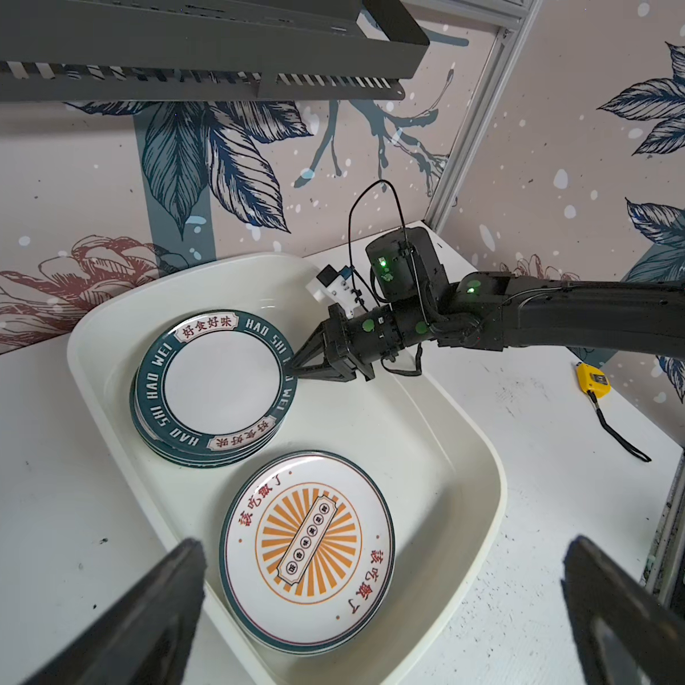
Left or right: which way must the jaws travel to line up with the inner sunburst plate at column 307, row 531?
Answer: left
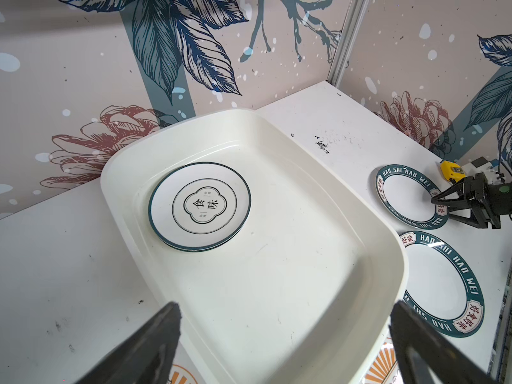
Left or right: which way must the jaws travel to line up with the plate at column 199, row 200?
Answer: left
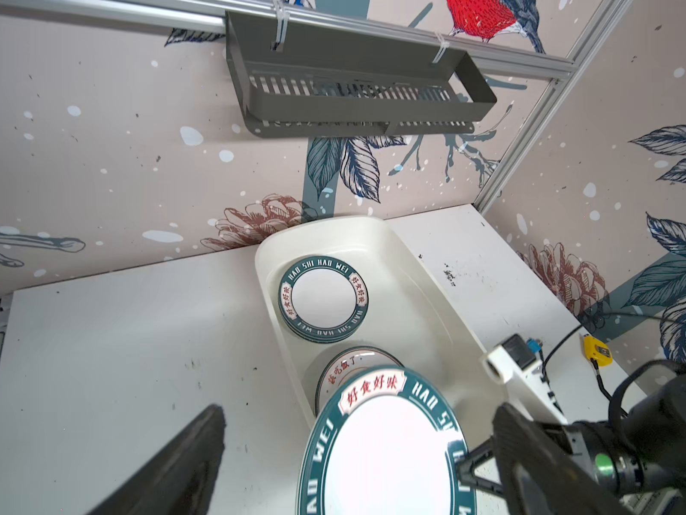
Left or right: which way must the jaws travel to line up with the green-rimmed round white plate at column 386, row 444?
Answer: right
